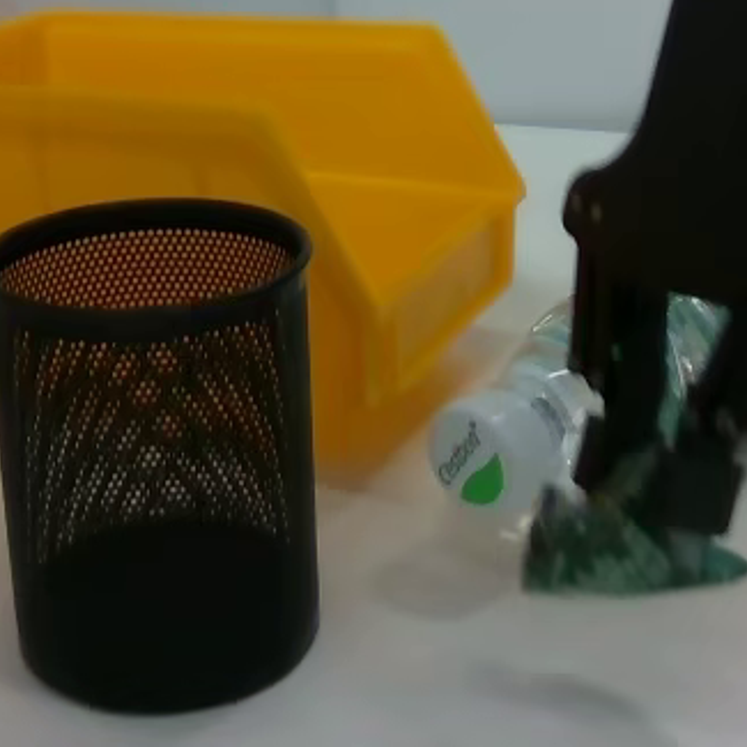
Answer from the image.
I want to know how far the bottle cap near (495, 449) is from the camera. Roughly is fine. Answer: roughly 37 cm
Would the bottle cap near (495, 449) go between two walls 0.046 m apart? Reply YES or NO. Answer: YES
